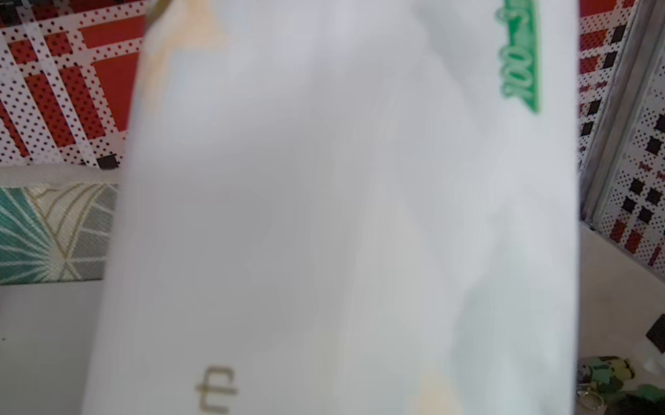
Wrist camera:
**Question:** Compare the depth of the point at (214,149) and the point at (106,75); which is closer to the camera?
**Answer:** The point at (214,149).

**Question:** Give me the depth of the point at (529,190).
**Answer:** 72 mm.

**Question:** The point at (246,375) is how far from the camera?
**Answer:** 63 mm.

**Question:** How far from the point at (482,37) is the point at (246,375)?
**Answer:** 65 mm.

